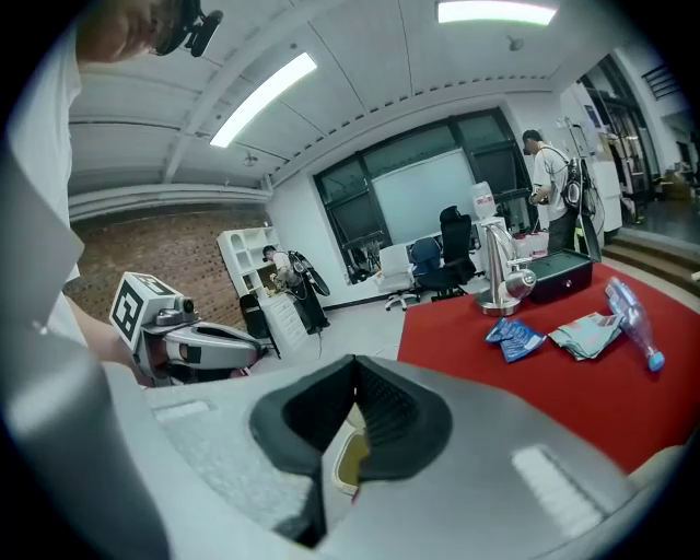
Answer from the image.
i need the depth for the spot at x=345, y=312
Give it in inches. 112.4
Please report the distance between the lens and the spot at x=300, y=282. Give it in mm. 2263
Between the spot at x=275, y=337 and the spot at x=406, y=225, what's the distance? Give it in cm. 265.9
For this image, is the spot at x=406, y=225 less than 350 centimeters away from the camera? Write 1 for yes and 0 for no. 1
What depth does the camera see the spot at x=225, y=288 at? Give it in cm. 201.3
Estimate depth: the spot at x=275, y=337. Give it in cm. 207.3
